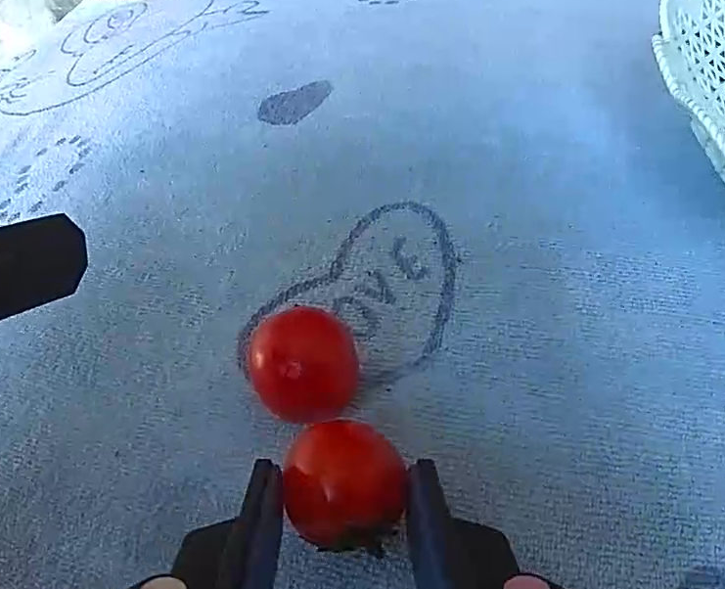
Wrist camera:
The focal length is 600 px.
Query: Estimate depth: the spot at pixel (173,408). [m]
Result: 0.164 metres.
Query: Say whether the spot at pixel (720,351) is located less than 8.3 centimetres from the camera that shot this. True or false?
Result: False.
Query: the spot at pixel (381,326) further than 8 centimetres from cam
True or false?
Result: True.
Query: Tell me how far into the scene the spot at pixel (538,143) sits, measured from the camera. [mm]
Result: 220 millimetres.
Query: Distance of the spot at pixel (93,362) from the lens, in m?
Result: 0.180 metres.
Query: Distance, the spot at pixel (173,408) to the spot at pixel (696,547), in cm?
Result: 14.2 centimetres.
